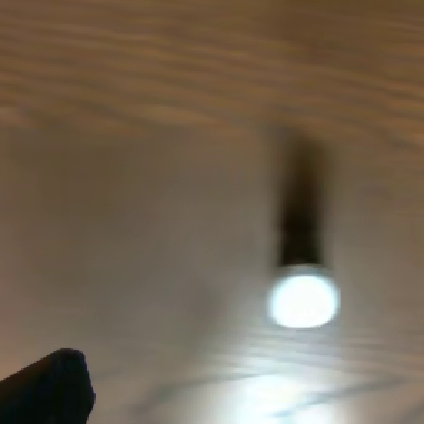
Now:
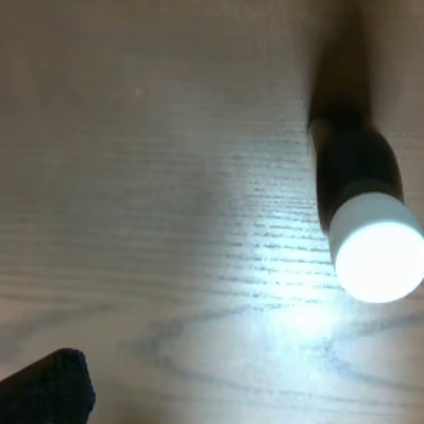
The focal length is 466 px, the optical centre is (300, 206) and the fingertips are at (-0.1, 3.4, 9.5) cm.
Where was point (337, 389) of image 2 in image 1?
out of view
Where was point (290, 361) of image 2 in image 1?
out of view
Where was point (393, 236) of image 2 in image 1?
[311, 284]
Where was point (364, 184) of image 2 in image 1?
[298, 260]
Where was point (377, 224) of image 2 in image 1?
[300, 277]
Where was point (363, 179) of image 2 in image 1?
[298, 258]
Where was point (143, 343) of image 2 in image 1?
[141, 406]
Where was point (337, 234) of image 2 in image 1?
[280, 285]
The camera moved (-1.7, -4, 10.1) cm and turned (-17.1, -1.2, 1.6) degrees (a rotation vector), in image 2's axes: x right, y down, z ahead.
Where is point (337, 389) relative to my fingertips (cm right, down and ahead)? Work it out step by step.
In image 1: out of view, so can't triangulate
Estimated depth ≈ 30.9 cm
Right of the camera = (x - centre x) * depth / focal length = (337 - 300) * 30.9 / 466 = 2.5 cm
Down from the camera = (y - centre y) * depth / focal length = (389 - 206) * 30.9 / 466 = 12.1 cm
From the fingertips = (right, down, depth) - fingertips = (2.5, 12.1, 30.9) - (-0.1, 3.4, 9.5) = (2.6, 8.7, 21.4) cm
Would closing now pinch that exact spot? no
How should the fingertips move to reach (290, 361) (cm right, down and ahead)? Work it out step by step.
In image 1: out of view, so can't triangulate
Estimated depth ≈ 29.7 cm
Right of the camera = (x - centre x) * depth / focal length = (290 - 300) * 29.7 / 466 = -0.6 cm
Down from the camera = (y - centre y) * depth / focal length = (361 - 206) * 29.7 / 466 = 9.9 cm
From the fingertips = (right, down, depth) - fingertips = (-0.6, 9.9, 29.7) - (-0.1, 3.4, 9.5) = (-0.5, 6.5, 20.2) cm
Would closing now pinch that exact spot? no
